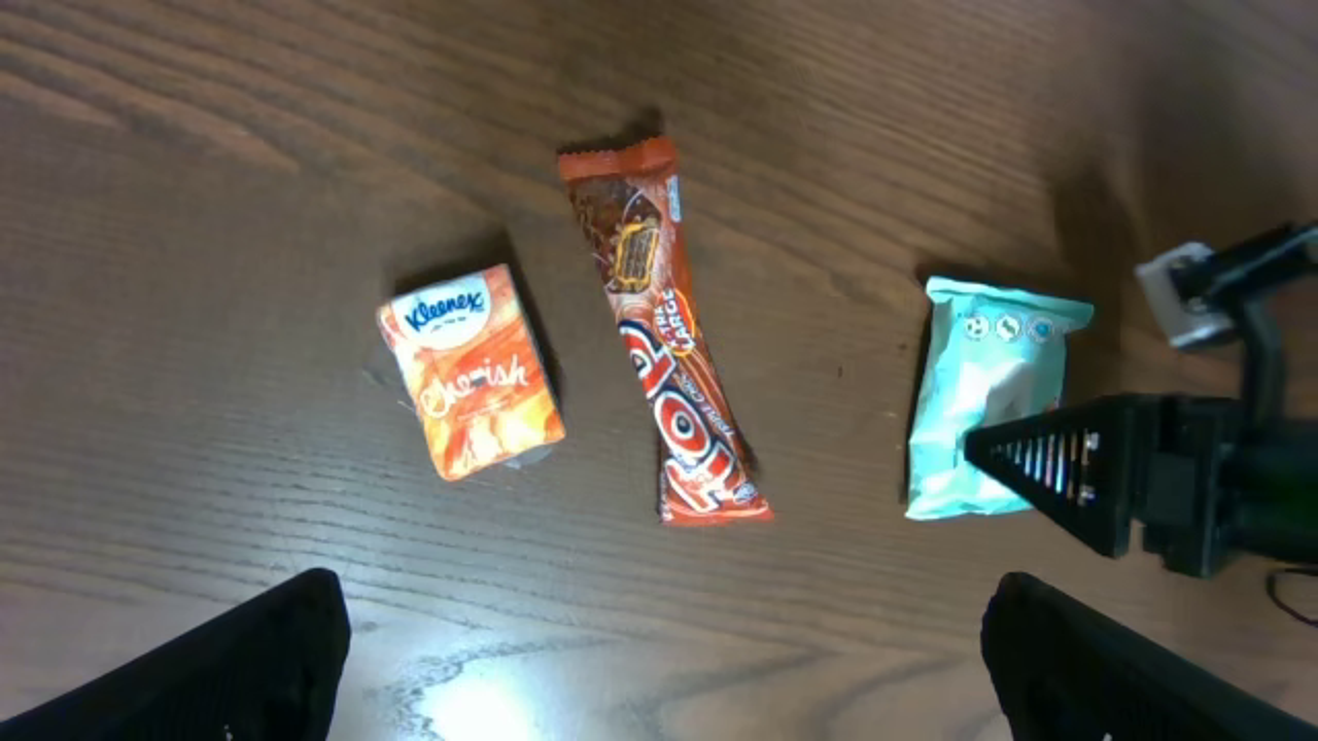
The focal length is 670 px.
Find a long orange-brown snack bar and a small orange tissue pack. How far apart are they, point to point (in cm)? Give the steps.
Long orange-brown snack bar: pixel (670, 338), depth: about 28.8 cm
Small orange tissue pack: pixel (472, 371), depth: about 25.7 cm
Difference across the image: about 7.8 cm
Depth difference = 28.8 - 25.7 = 3.1 cm
Straight-line distance = sqrt(difference across the image^2 + depth difference^2) = sqrt(7.8^2 + 3.1^2) = 8.4 cm
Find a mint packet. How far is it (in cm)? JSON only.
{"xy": [985, 402], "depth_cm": 33.6}
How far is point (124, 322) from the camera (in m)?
0.254
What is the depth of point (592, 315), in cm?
30.2
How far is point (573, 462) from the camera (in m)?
0.305
